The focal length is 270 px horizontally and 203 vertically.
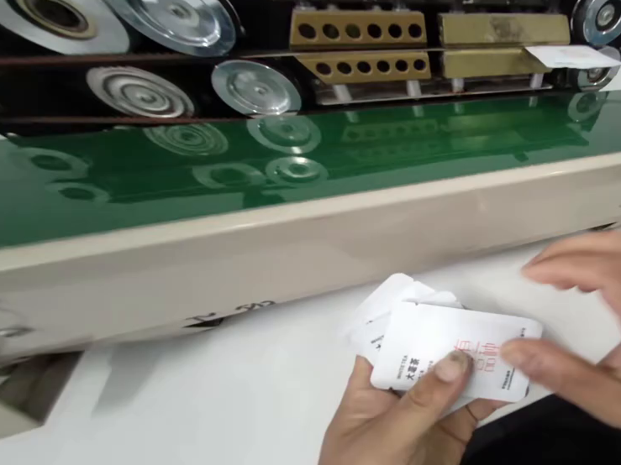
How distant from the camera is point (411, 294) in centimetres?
15.5

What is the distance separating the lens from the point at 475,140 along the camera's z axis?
0.252 m

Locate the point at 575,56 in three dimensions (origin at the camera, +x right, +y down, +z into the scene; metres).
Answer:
(0.171, -0.180, 0.138)

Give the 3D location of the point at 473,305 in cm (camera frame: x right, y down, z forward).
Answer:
(12.2, 8.7, 20.8)

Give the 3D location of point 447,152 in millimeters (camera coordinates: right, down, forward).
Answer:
(124, -115, 267)

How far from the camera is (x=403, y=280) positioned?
6.14 inches

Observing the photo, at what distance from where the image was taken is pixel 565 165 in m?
0.115

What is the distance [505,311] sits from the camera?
0.193 meters

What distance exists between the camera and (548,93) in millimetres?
202

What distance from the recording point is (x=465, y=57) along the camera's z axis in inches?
7.59

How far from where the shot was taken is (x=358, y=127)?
266mm

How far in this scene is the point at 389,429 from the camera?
122mm
